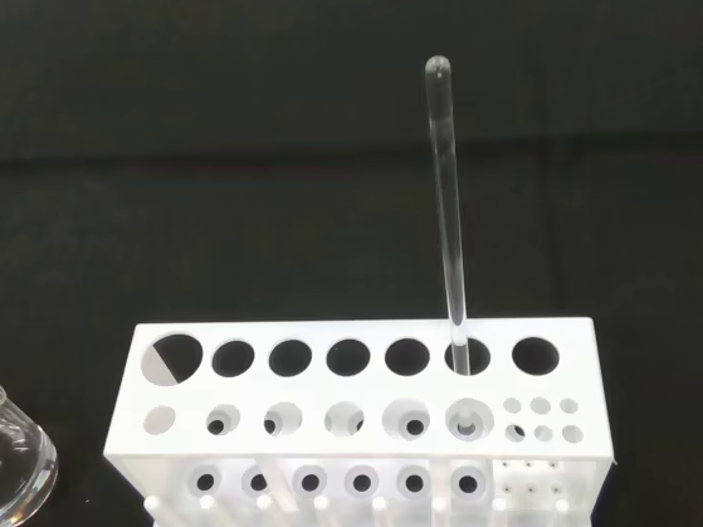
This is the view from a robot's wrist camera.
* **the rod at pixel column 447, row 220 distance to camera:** 0.301 m
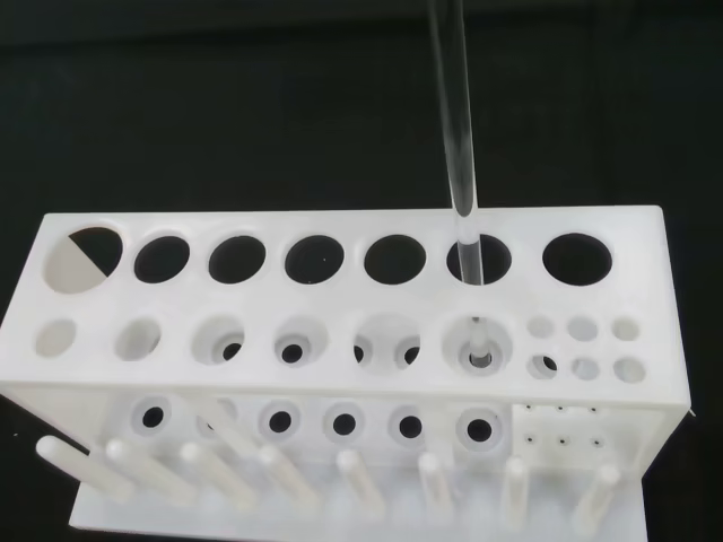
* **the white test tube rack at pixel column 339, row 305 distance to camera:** 0.229 m
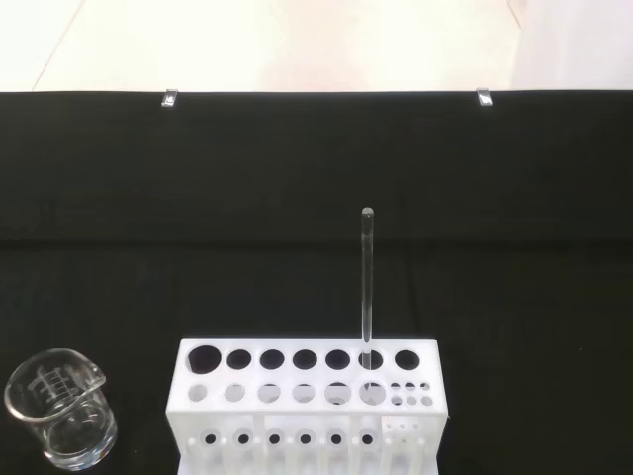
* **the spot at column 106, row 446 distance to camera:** 0.552 m
